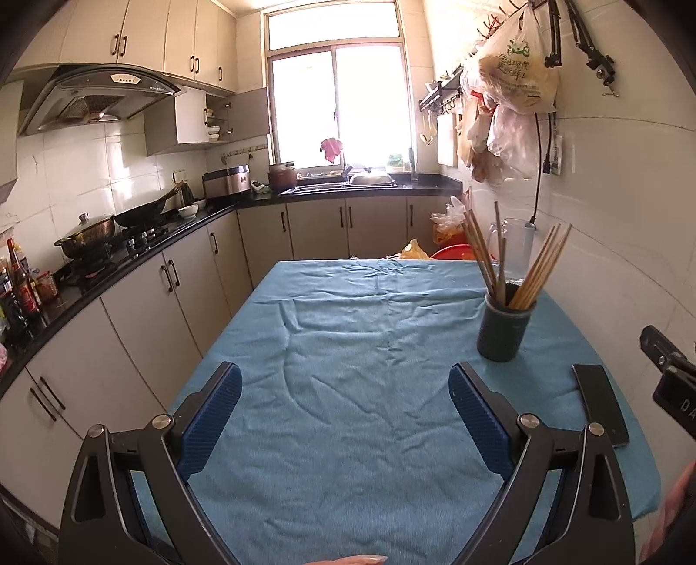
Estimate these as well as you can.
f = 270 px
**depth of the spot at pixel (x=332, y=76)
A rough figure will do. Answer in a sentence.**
Looking through the camera, the spot at pixel (x=332, y=76) is about 166 cm away.

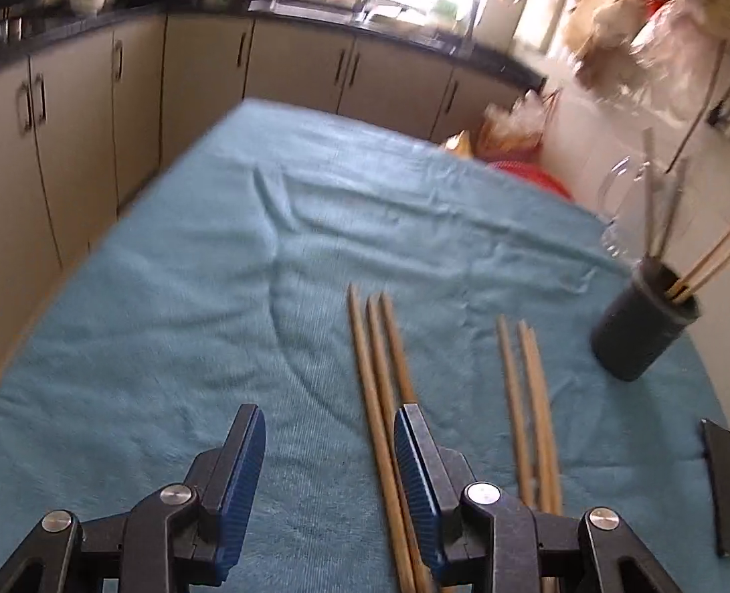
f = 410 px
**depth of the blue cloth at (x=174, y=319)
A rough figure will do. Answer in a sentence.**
Looking through the camera, the blue cloth at (x=174, y=319) is about 25 cm away.

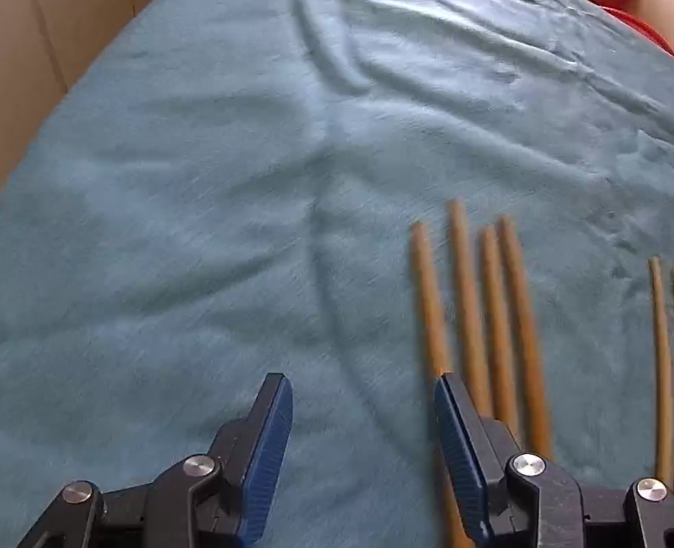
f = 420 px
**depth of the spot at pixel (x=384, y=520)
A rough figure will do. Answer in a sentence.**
Looking through the camera, the spot at pixel (x=384, y=520) is about 12 cm away.

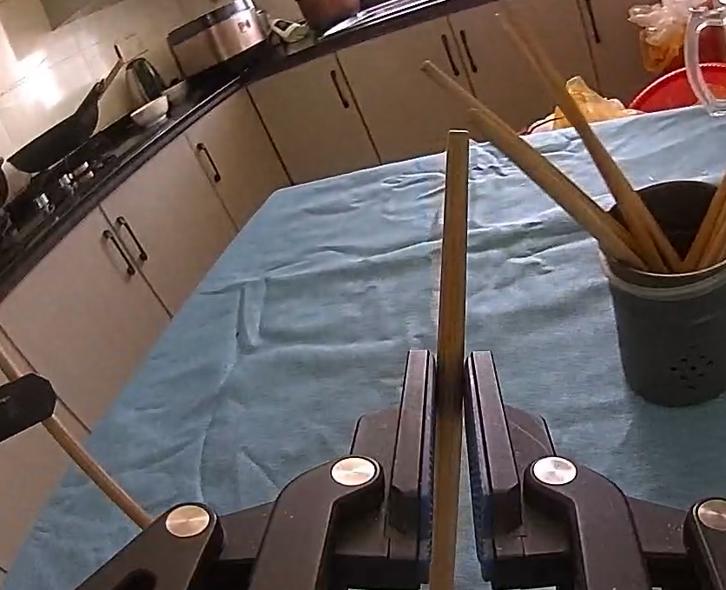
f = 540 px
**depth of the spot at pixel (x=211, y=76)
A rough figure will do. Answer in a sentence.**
Looking through the camera, the spot at pixel (x=211, y=76) is about 166 cm away.

